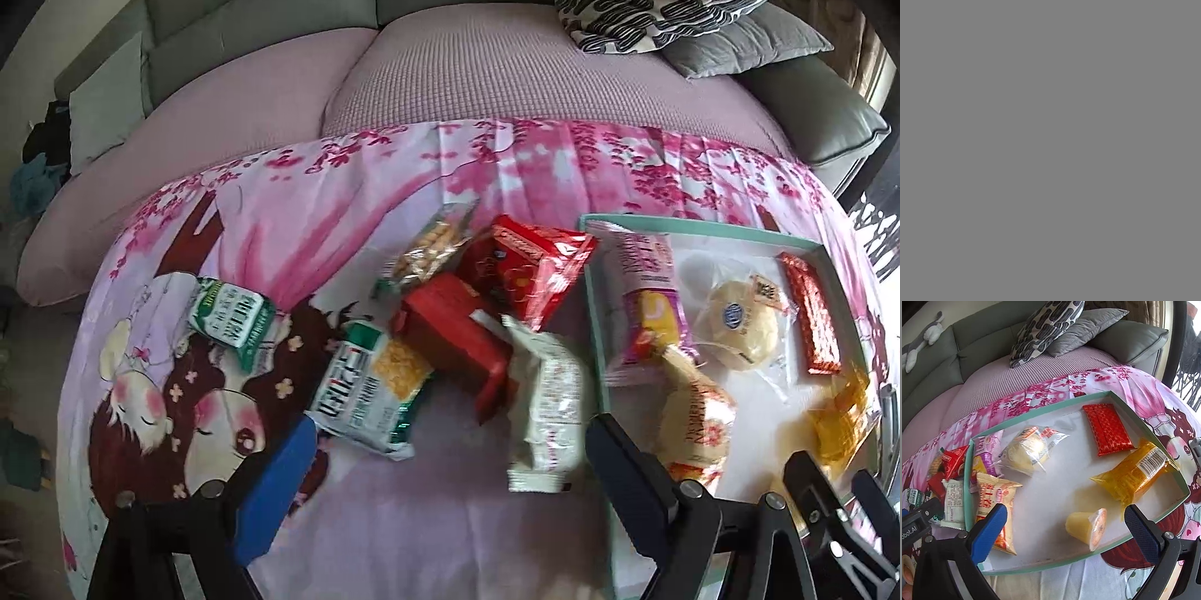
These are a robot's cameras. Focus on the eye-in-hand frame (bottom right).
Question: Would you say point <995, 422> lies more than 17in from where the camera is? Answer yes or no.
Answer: no

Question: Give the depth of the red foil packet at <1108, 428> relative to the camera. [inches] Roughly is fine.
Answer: About 8in from the camera.

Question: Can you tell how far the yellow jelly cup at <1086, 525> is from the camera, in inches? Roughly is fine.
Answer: The depth is 5in.

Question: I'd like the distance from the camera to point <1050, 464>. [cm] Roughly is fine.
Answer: Close to 21cm.

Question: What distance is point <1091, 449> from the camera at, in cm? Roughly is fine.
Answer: Roughly 21cm from the viewpoint.

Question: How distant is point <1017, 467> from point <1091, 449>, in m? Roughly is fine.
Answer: Close to 0.11m.

